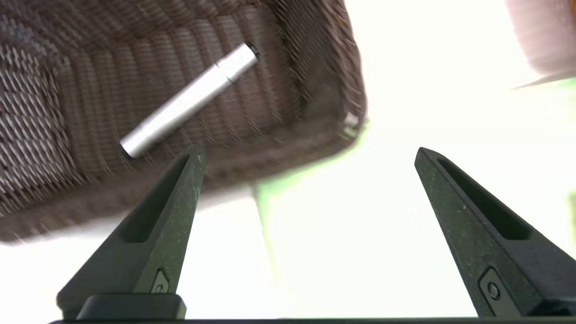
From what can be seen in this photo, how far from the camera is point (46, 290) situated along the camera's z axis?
0.28 metres

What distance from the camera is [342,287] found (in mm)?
262

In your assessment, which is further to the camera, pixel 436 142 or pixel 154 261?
pixel 436 142

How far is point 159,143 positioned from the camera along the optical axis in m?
0.28

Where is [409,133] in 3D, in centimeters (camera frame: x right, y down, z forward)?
(11.4, -2.9, 27.1)

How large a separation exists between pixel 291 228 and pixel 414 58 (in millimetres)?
202

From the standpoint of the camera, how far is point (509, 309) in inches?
2.74

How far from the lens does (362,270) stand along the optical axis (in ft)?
0.86

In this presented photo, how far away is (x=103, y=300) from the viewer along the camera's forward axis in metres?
0.06

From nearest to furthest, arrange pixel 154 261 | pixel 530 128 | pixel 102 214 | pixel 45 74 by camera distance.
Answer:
pixel 154 261 → pixel 102 214 → pixel 530 128 → pixel 45 74

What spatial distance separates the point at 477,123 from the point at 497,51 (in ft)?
0.25

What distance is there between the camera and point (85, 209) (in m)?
0.19

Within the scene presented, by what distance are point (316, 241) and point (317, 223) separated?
1.7 cm

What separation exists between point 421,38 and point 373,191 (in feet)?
0.52

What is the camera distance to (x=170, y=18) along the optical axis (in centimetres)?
27.5

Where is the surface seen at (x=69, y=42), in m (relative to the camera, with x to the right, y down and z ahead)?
(-0.211, -0.118, 0.278)

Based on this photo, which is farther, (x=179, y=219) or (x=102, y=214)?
(x=102, y=214)
